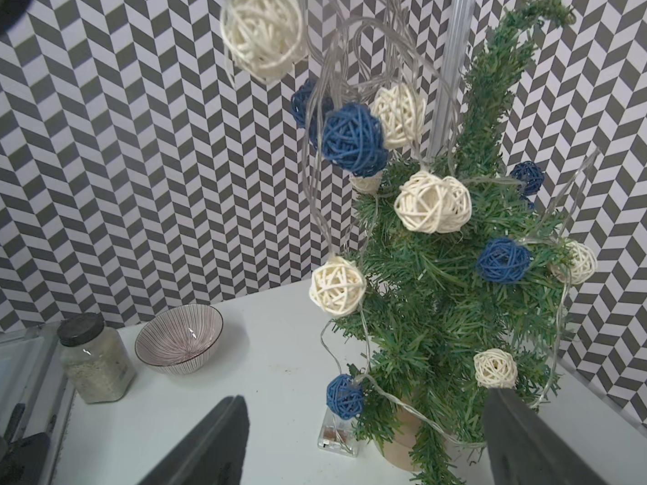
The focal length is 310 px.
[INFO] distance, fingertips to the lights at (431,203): 128 millimetres
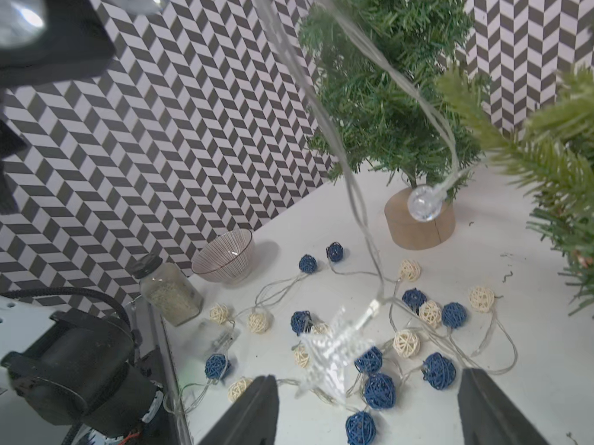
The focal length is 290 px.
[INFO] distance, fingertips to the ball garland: 227 millimetres
